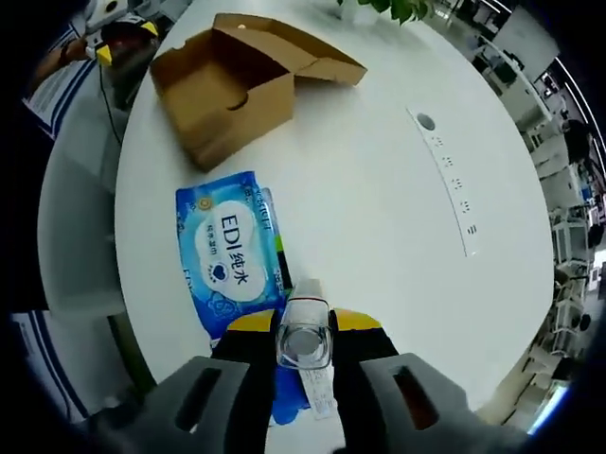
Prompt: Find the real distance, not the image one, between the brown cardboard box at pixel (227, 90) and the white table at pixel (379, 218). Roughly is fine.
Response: ~0.33 metres

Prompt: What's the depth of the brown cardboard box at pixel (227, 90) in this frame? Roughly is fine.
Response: ~0.28 metres

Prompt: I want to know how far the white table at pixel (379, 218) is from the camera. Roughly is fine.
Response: ~0.25 metres

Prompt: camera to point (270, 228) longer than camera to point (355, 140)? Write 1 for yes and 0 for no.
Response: 0

